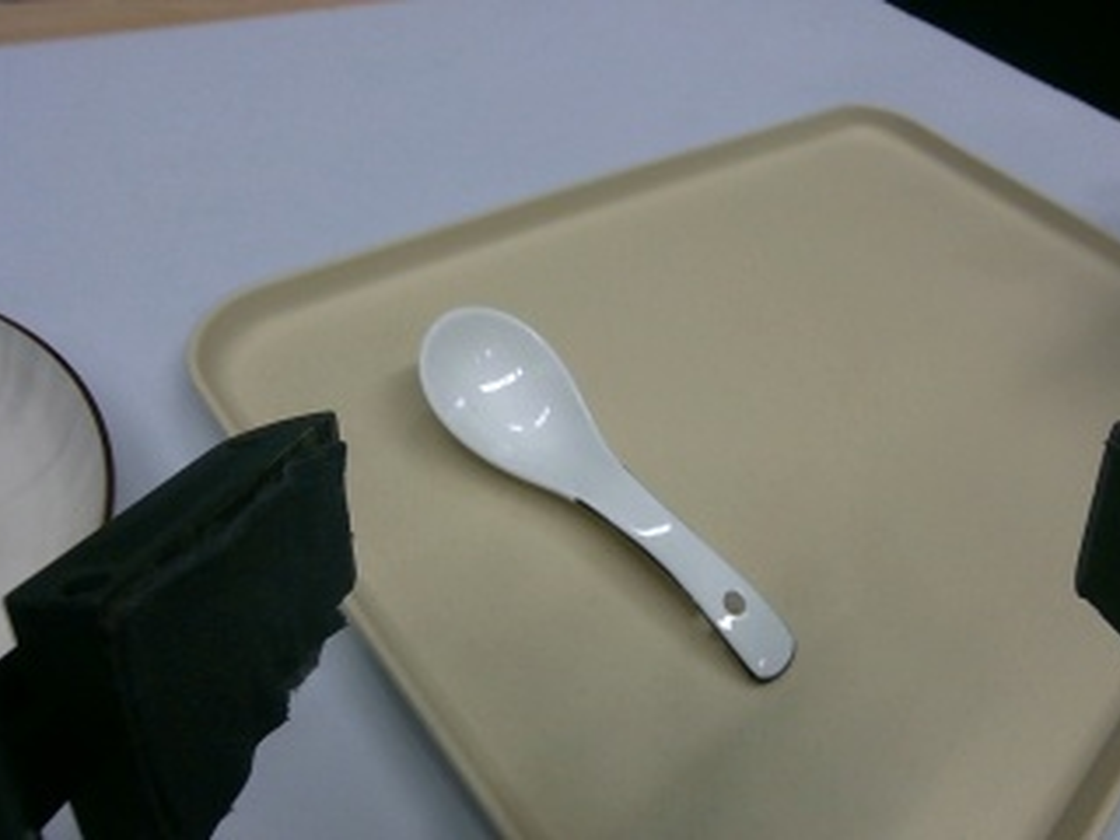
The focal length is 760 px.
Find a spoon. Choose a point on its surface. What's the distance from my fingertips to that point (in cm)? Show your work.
Where the fingertips would meet: pixel (709, 471), depth ~ 11.4 cm
Spoon: pixel (593, 474), depth ~ 22.0 cm
Forward = object depth - fingertip depth = 22.0 - 11.4 = 10.6 cm
Right of the fingertips ~ -2.4 cm
Down from the fingertips ~ 0.8 cm
Distance = sqrt(forward**2 + right**2 + down**2) = sqrt(10.6**2 + (-2.4)**2 + 0.8**2) = 10.9 cm
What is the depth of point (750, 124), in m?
0.41
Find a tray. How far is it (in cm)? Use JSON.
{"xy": [985, 404], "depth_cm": 28.4}
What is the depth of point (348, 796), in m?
0.16
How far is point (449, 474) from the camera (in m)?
0.22
